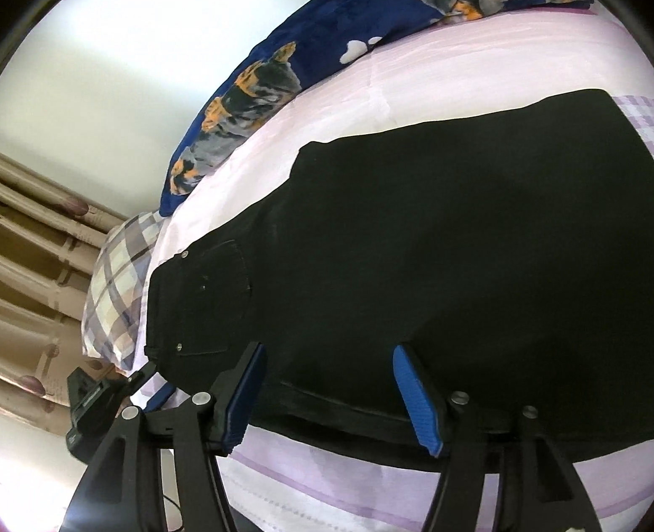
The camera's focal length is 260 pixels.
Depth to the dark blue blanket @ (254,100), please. about 35.0 centimeters
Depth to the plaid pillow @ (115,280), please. about 56.4 centimeters
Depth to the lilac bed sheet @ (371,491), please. about 11.4 centimeters
